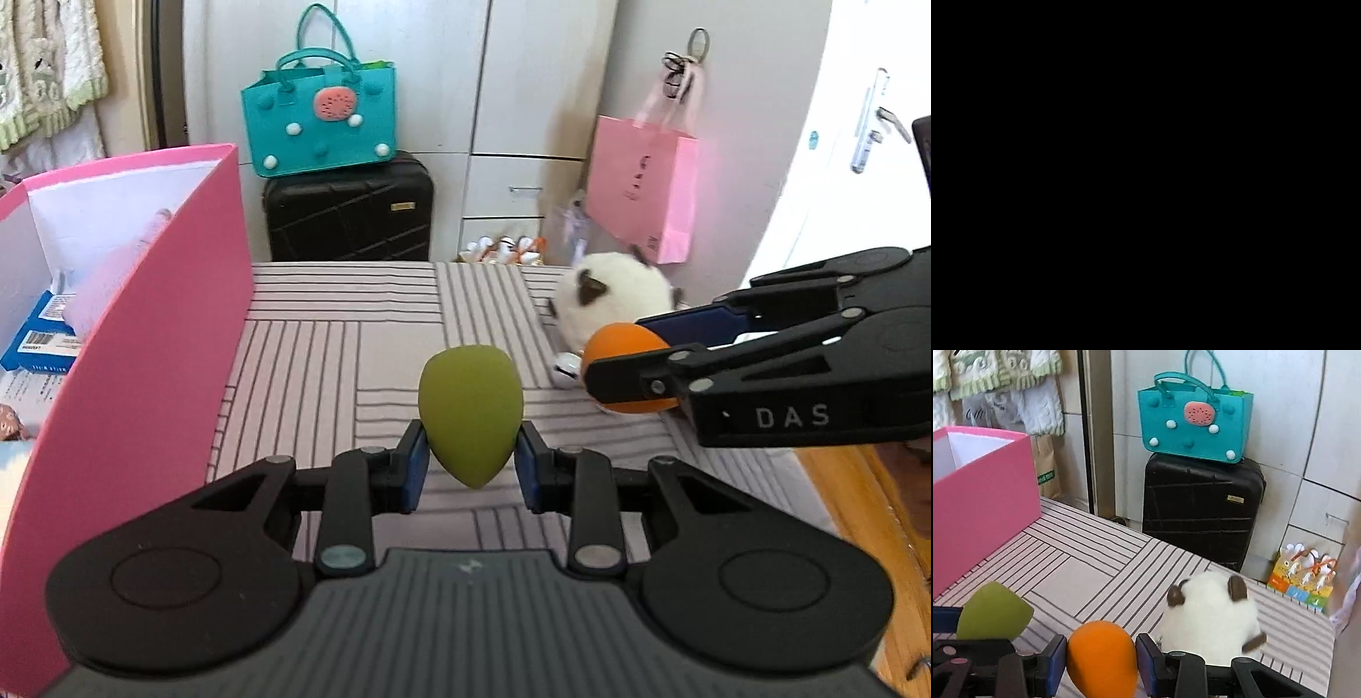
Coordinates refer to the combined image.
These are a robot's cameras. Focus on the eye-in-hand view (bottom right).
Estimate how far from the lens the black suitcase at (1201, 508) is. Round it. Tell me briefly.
The camera is 85 cm from the black suitcase at (1201, 508).
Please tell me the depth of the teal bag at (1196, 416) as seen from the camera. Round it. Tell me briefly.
Approximately 75 cm.
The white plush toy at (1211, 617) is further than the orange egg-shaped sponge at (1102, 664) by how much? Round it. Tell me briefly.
My estimate is 4 cm.
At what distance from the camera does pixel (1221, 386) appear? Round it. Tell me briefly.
It's 85 cm away.
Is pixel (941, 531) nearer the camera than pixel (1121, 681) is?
no
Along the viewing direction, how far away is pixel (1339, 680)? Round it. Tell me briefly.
It's roughly 74 cm from the lens.
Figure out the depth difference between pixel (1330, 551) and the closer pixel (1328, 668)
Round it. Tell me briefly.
Looks like 76 cm.
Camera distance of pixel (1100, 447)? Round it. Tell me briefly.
That's 119 cm.
